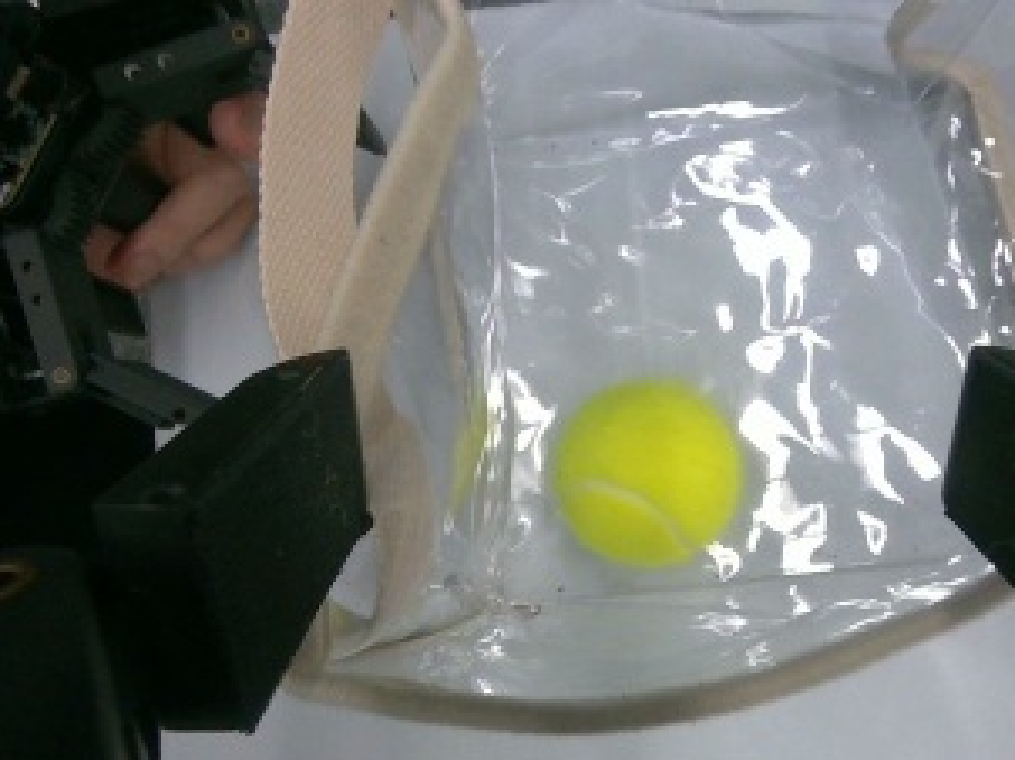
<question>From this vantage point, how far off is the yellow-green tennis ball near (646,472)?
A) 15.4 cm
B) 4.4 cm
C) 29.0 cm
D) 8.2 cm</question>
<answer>C) 29.0 cm</answer>
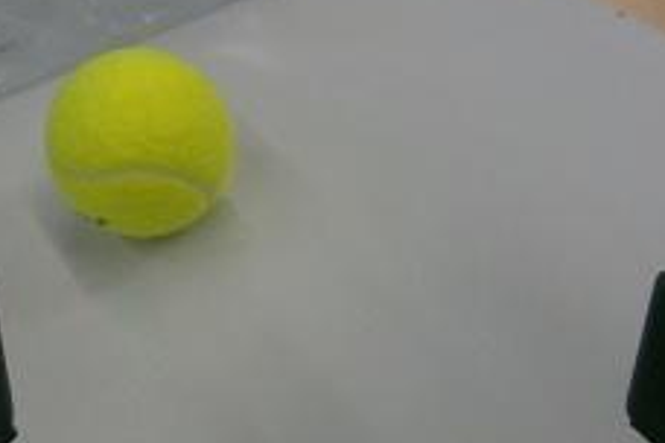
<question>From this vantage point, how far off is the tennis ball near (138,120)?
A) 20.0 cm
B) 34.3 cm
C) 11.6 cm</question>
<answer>A) 20.0 cm</answer>
